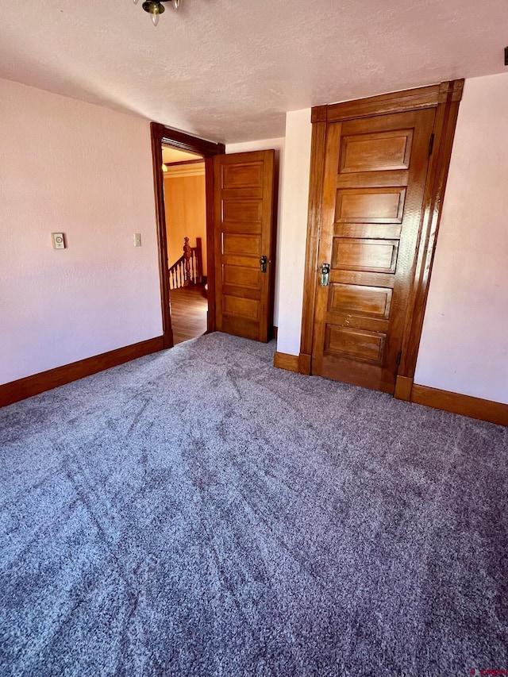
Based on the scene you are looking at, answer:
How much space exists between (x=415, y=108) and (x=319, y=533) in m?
2.75

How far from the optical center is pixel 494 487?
6.16 ft

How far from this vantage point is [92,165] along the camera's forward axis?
2.87 metres

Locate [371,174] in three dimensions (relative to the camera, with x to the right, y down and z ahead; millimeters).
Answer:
(900, -1254, 2592)

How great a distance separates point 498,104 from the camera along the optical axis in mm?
2109

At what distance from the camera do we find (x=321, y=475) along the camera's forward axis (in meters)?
1.94

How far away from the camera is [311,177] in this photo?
2.83m

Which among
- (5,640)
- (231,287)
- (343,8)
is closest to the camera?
(5,640)

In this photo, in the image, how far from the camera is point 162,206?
3.51 meters

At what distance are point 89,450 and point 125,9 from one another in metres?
2.30

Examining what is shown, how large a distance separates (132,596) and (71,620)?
8.2 inches

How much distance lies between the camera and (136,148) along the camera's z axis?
3.17m

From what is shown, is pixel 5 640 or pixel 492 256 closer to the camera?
pixel 5 640

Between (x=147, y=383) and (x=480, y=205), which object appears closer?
(x=480, y=205)

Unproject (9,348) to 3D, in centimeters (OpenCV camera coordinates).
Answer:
(-186, 8, 258)

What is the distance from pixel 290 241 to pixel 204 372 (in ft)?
4.81

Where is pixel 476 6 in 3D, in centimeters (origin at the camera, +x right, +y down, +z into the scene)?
(95, -142, 145)

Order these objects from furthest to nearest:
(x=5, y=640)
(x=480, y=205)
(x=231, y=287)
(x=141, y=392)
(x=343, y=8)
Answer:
(x=231, y=287) → (x=141, y=392) → (x=480, y=205) → (x=343, y=8) → (x=5, y=640)

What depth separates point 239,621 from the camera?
1213 mm

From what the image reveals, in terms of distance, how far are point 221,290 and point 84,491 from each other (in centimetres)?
295

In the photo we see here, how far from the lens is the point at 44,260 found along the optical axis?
2695 millimetres

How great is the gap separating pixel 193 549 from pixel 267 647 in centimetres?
47
